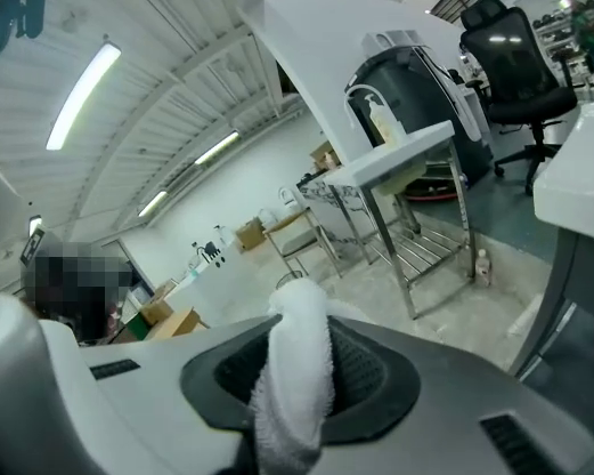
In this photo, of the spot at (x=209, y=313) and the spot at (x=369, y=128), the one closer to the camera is the spot at (x=369, y=128).
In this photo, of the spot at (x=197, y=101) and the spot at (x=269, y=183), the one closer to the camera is the spot at (x=197, y=101).
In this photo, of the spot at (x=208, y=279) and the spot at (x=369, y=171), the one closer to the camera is the spot at (x=369, y=171).
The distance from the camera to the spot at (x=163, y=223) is 4.88 metres.
